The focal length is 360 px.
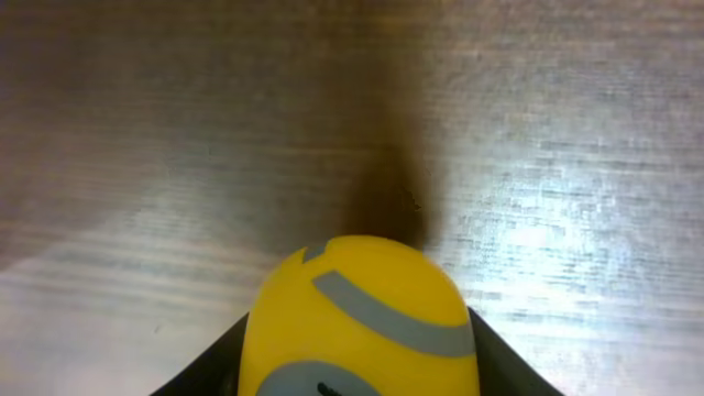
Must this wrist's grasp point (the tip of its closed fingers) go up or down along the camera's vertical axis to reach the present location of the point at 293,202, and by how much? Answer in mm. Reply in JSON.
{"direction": "up", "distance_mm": 33}

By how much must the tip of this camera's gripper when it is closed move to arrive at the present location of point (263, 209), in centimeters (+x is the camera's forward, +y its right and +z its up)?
(1.5, -2.6, 3.1)

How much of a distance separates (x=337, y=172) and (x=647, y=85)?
0.073 meters

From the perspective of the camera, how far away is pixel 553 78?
0.078 m

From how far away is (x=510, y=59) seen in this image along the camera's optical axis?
7.8cm

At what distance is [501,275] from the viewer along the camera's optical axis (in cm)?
11.1

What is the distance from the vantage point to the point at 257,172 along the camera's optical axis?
0.103 m

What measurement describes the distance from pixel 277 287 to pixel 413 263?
2.9cm

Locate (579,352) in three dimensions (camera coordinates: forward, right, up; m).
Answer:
(0.124, 0.081, -0.055)

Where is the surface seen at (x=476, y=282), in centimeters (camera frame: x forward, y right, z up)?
(11.3, 4.1, -2.7)

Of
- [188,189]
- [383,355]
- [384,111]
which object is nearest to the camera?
[383,355]

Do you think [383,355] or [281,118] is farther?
[281,118]

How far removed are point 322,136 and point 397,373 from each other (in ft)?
0.192

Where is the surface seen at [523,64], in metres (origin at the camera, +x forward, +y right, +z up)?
(0.078, 0.038, 0.029)

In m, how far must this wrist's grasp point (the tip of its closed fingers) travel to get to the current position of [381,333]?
0.034

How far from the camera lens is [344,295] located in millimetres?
67

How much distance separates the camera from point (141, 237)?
0.407ft

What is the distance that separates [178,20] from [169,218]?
6.3 cm

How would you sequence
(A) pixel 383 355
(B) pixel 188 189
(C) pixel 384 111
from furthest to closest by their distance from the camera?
1. (B) pixel 188 189
2. (C) pixel 384 111
3. (A) pixel 383 355

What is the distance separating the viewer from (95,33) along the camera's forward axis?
0.087m

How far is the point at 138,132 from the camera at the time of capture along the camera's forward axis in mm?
101

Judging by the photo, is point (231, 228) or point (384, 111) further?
point (231, 228)

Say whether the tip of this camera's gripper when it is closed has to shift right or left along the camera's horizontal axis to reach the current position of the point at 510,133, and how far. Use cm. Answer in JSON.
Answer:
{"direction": "right", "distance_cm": 4.0}

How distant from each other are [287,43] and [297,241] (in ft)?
0.196

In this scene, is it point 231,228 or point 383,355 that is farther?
point 231,228

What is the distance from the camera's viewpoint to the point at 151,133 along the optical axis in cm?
10.1
